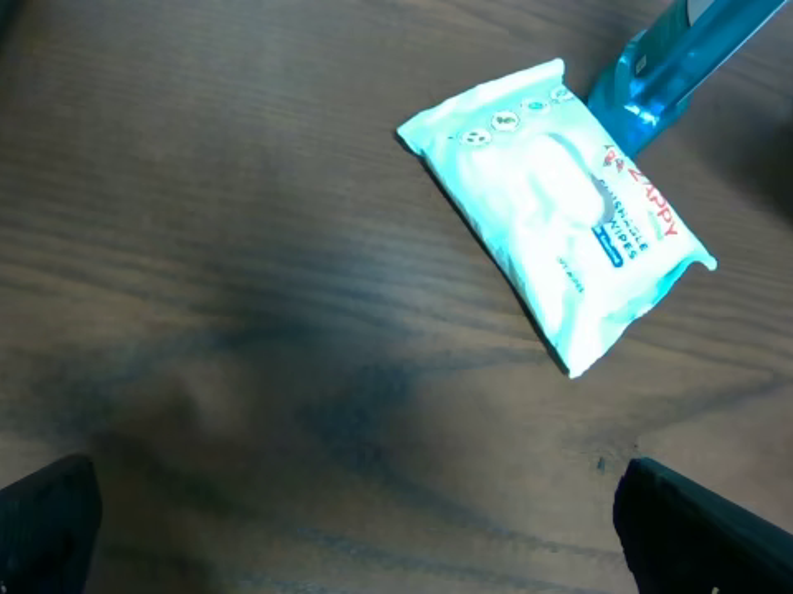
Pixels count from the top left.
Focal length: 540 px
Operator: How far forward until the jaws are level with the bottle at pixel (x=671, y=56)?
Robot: 18.0 cm
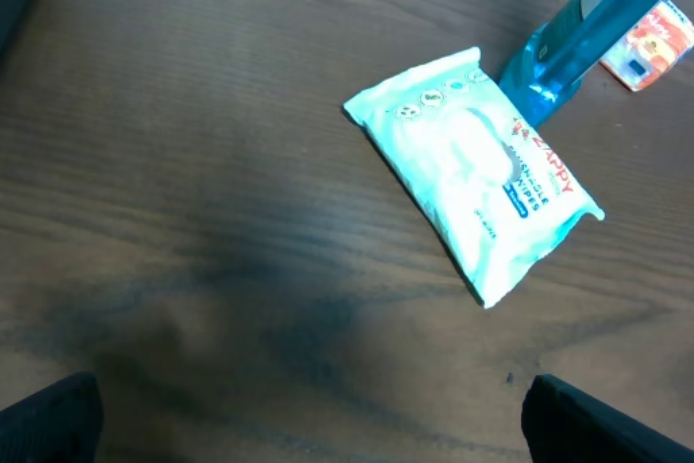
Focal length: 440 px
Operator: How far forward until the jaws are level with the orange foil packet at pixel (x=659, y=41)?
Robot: 25.8 cm
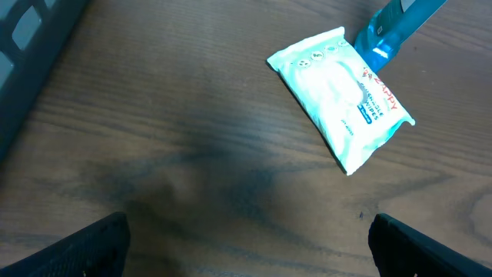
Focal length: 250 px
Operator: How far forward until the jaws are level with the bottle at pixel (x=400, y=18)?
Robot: 17.0 cm
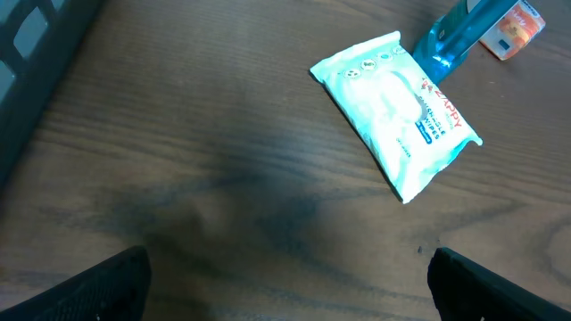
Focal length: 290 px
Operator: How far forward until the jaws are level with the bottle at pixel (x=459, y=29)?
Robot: 17.9 cm
